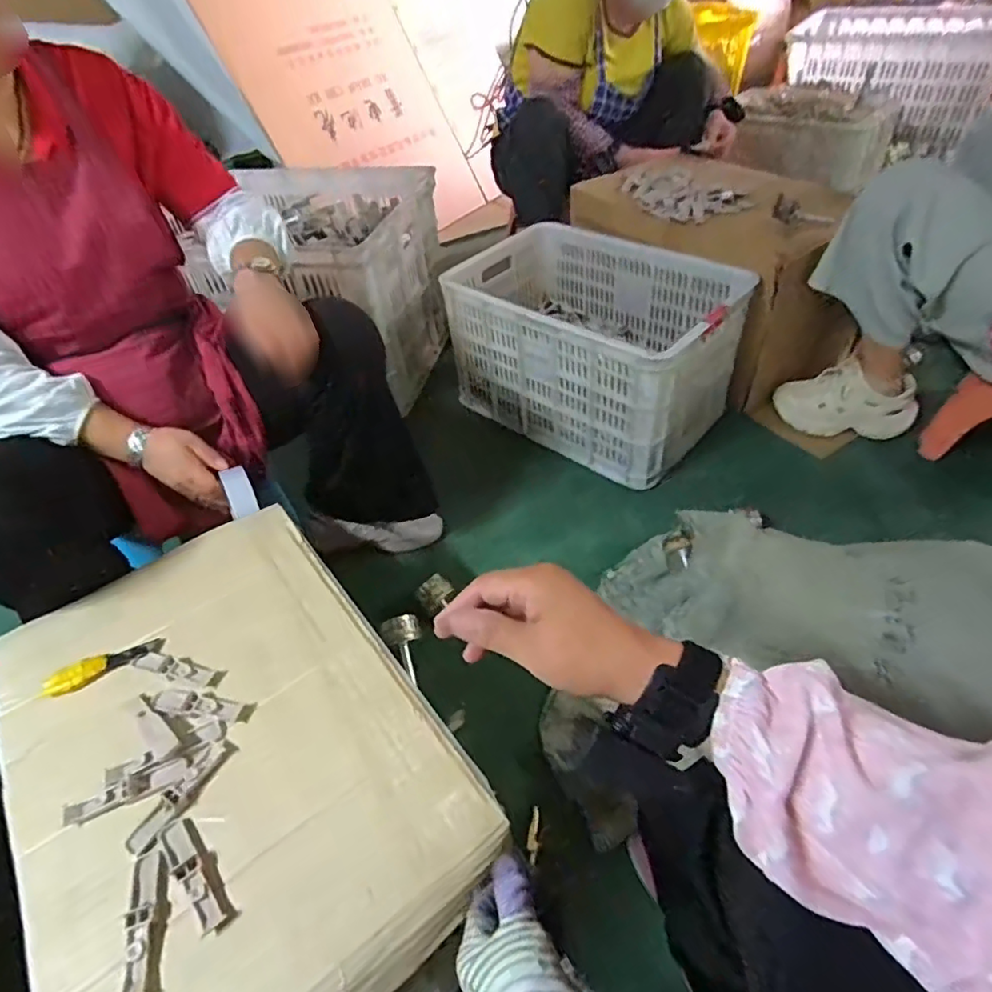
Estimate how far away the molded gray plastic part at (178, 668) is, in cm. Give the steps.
Endpoints: (134, 662), (222, 680)
Real size ~ 9.4 cm
Apparent size = sqrt((222 - 134)**2 + (680 - 662)**2) = 90 px
Focal length ~ 590 px
Depth = focal length * real size / apparent size = 590 * 9.4 / 90 = 61.6 cm
